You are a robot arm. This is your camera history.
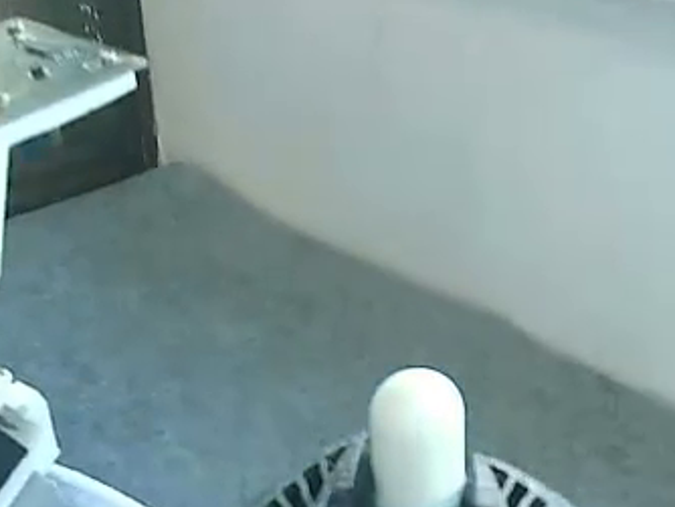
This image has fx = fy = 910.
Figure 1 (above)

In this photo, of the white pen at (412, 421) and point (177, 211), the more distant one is point (177, 211).
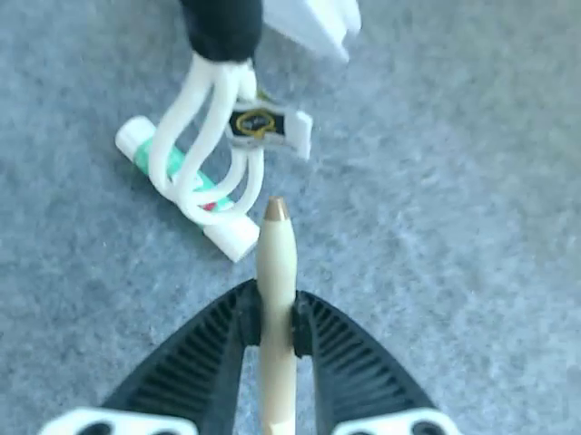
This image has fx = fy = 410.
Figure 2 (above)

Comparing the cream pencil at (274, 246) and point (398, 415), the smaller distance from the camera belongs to point (398, 415).
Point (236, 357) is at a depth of 10 cm.
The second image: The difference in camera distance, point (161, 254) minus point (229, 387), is 10 cm.
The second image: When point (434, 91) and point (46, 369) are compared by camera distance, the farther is point (434, 91).
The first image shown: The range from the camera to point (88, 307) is 65 cm.
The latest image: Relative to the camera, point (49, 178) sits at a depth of 20 cm.
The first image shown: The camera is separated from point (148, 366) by 59 cm.
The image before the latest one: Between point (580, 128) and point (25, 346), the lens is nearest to point (580, 128).
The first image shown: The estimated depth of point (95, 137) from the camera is 81 cm.
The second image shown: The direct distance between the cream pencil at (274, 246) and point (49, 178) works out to 14 cm.
